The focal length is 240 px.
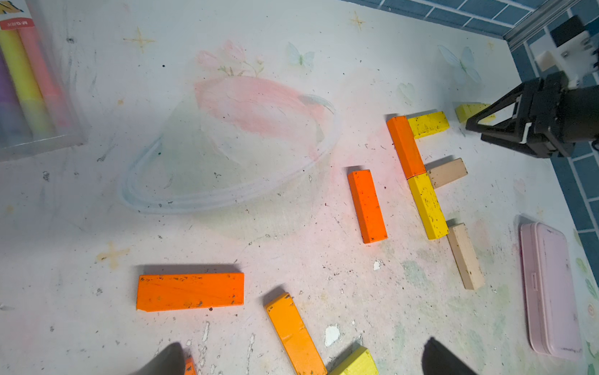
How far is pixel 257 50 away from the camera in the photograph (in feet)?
1.083

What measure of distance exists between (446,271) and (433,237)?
2.14 inches

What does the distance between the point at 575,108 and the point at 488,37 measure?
42.3 cm

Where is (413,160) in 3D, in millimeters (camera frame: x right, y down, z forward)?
(167, -35, 355)

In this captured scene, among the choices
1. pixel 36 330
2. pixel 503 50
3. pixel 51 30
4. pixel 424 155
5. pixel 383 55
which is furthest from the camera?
pixel 503 50

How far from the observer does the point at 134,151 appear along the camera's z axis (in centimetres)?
24.5

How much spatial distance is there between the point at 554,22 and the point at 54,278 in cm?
93.2

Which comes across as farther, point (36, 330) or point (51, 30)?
point (51, 30)

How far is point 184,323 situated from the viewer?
0.219m

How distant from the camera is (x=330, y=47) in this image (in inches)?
14.95

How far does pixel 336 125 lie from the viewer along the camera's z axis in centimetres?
34.3

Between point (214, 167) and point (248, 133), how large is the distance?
56 mm

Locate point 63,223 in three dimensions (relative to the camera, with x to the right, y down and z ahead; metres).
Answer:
(-0.203, 0.029, 0.210)

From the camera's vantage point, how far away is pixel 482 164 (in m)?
0.442

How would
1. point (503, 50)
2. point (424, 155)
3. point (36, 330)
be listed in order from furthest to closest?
point (503, 50)
point (424, 155)
point (36, 330)

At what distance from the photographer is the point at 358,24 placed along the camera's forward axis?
1.365ft

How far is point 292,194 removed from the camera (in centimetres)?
29.1

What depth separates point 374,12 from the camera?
440mm

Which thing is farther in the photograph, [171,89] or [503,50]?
[503,50]

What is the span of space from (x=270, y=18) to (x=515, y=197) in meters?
0.519

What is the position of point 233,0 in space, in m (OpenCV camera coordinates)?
(-0.087, -0.228, 0.339)

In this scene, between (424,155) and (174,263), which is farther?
(424,155)

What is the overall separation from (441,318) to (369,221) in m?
0.167
